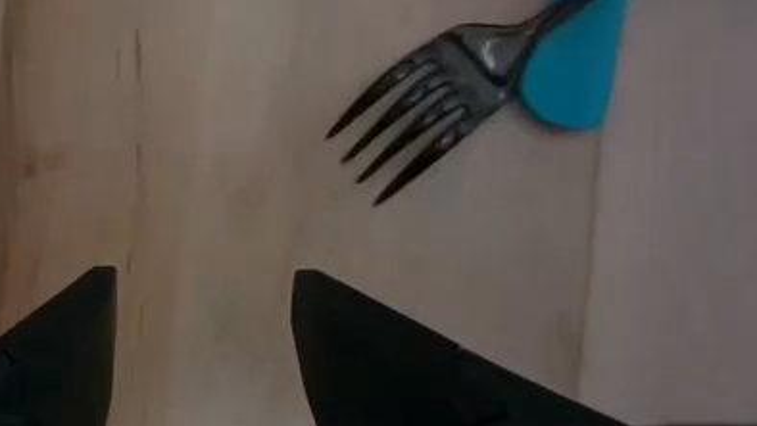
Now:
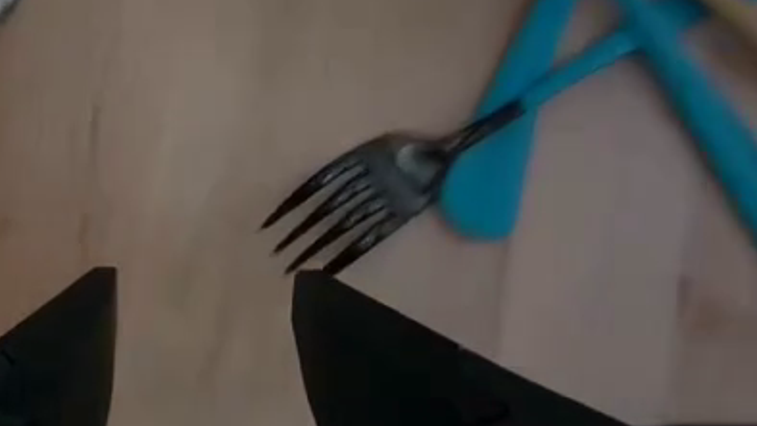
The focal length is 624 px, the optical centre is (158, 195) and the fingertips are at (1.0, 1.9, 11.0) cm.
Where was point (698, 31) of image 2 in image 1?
out of view
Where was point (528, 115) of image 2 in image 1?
out of view
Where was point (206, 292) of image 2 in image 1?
[273, 212]
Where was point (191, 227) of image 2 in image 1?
[251, 145]
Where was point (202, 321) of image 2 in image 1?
[271, 242]
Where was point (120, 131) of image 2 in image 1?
[166, 52]
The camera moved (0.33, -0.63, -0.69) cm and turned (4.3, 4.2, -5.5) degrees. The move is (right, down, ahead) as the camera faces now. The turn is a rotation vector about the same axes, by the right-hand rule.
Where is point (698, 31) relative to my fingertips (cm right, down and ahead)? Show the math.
Same point in image 1: out of view, so can't triangulate
Depth ≈ 16.5 cm
Right of the camera ≈ 14.5 cm
Down from the camera ≈ -4.4 cm
From the fingertips = (right, down, depth) - fingertips = (14.5, -4.4, 16.5) - (1.0, 1.9, 11.0) = (13.5, -6.3, 5.5) cm
Between the fingers? no
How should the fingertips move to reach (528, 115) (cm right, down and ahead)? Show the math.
Same point in image 1: out of view, so can't triangulate
Depth ≈ 15.6 cm
Right of the camera = (x - centre x) · depth / focal length = (528 - 158) · 15.6 / 624 = 9.2 cm
Down from the camera = (y - centre y) · depth / focal length = (115 - 195) · 15.6 / 624 = -2.0 cm
From the fingertips = (right, down, depth) - fingertips = (9.2, -2.0, 15.6) - (1.0, 1.9, 11.0) = (8.2, -3.9, 4.6) cm
Between the fingers? no
